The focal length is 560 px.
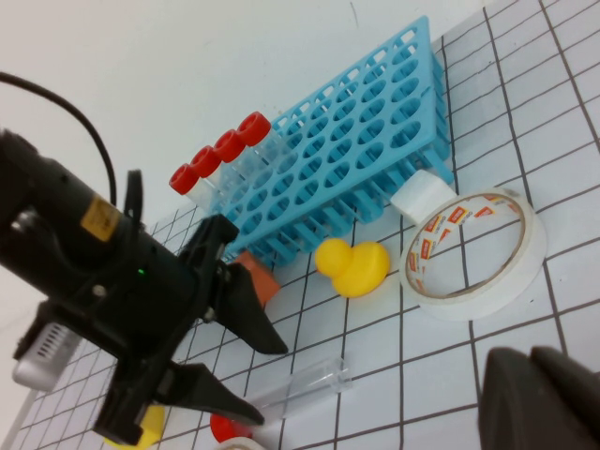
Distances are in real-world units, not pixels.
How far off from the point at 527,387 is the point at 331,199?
1.177ft

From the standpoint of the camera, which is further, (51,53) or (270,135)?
(51,53)

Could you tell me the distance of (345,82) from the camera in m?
0.565

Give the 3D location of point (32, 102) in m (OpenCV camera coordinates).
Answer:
(-0.329, -0.166, 0.723)

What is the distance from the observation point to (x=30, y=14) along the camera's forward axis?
2.077 ft

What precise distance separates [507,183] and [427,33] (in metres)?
0.182

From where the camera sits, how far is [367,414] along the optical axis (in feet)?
1.135

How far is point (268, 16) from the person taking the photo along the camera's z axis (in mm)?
599

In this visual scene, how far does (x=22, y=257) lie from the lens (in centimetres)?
27.6

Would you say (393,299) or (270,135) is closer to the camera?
(393,299)

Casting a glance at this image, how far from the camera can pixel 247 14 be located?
1.971 ft

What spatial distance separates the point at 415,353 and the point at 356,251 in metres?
0.093

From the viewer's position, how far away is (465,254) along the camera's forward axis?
0.374 m

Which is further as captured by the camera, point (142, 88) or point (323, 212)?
point (142, 88)

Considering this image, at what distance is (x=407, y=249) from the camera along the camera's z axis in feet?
1.279

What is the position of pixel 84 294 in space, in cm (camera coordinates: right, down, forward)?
(-10.7, 3.2, 29.3)

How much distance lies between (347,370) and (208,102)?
42.0cm

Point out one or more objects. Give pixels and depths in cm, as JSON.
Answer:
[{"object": "yellow duck", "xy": [355, 265], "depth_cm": 40.7}]
